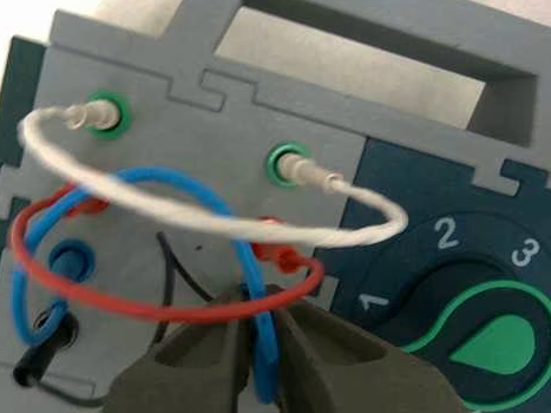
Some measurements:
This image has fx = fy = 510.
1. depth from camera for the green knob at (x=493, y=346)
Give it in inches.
approx. 6.2 inches
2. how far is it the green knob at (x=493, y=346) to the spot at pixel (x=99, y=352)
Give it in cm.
approx. 12.0 centimeters
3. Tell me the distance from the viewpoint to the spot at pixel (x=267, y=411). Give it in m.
approx. 0.171 meters
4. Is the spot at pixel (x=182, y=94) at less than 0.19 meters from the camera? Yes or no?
yes
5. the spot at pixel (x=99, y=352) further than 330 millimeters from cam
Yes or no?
no
